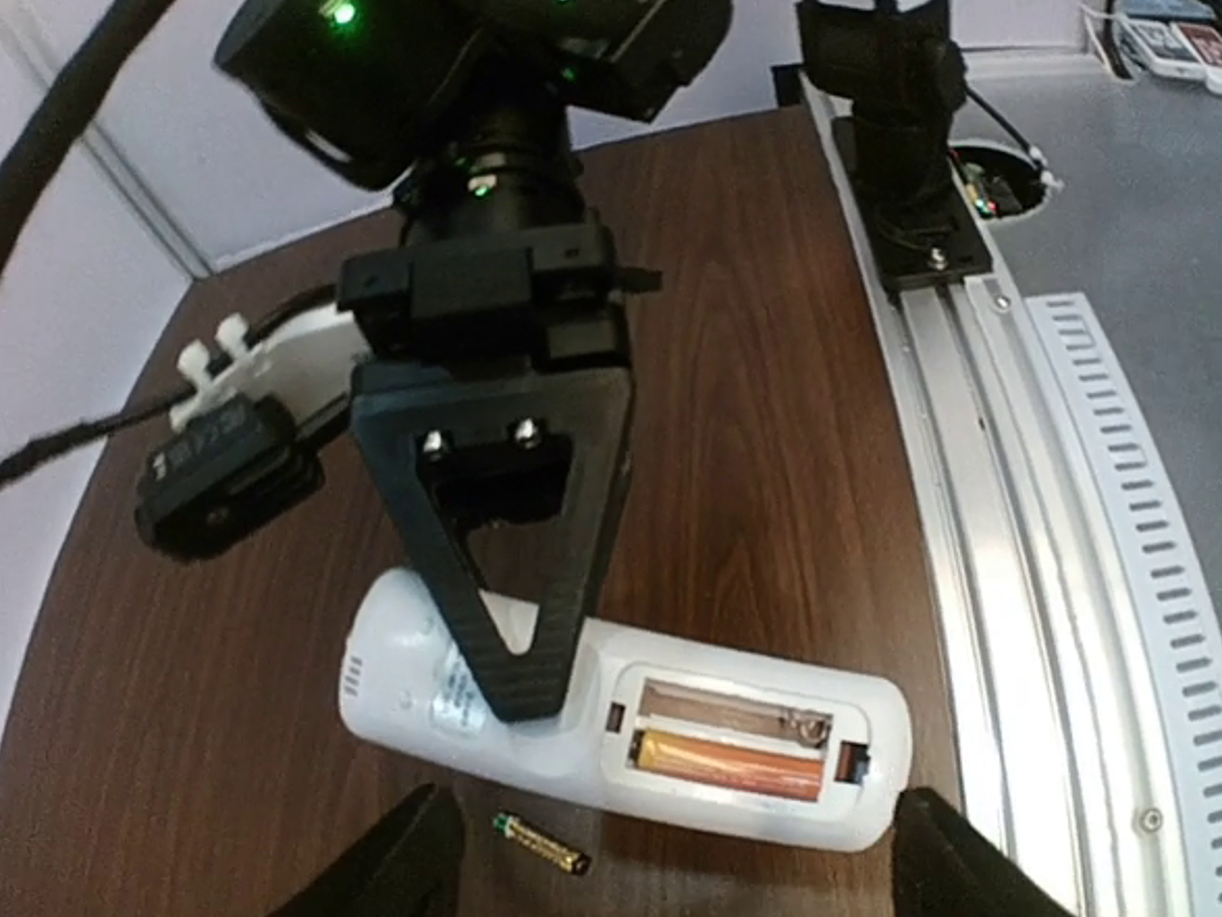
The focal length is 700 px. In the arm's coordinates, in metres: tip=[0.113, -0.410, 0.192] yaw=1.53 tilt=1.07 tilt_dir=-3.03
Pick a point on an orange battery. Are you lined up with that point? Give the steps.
Orange battery: at (676, 755)
Spot straight below the gripper: (793, 871)
Offset right in the image ≈ -0.013 m
Offset up in the image ≈ 0.021 m
Image right, in the arm's axes = (cos(yaw), sin(yaw)) = (cos(1.53), sin(1.53)) = (0.041, 0.999)
Image up, in the arm's axes = (-sin(yaw), cos(yaw)) = (-0.999, 0.041)
Move = offset right * image right + offset up * image up = -0.013 * (0.041, 0.999) + 0.021 * (-0.999, 0.041) = (-0.022, -0.012) m
New position = tip + move = (0.113, -0.410) + (-0.022, -0.012) = (0.091, -0.422) m
Length of the move = sqrt((-0.022)^2 + (-0.012)^2) = 0.025 m
Lined up (within 0.02 m)? 0.025 >= 0.02, so no
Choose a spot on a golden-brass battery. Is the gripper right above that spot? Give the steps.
Golden-brass battery: at (510, 826)
Spot straight below the gripper: (793, 871)
Offset right in the image ≈ -0.117 m
Offset up in the image ≈ 0.017 m
Image right, in the arm's axes = (cos(yaw), sin(yaw)) = (cos(1.53), sin(1.53)) = (0.041, 0.999)
Image up, in the arm's axes = (-sin(yaw), cos(yaw)) = (-0.999, 0.041)
Move = offset right * image right + offset up * image up = -0.117 * (0.041, 0.999) + 0.017 * (-0.999, 0.041) = (-0.022, -0.116) m
New position = tip + move = (0.113, -0.410) + (-0.022, -0.116) = (0.091, -0.526) m
Length of the move = sqrt((-0.022)^2 + (-0.116)^2) = 0.118 m
Lined up (within 0.02 m)? 0.118 >= 0.02, so no
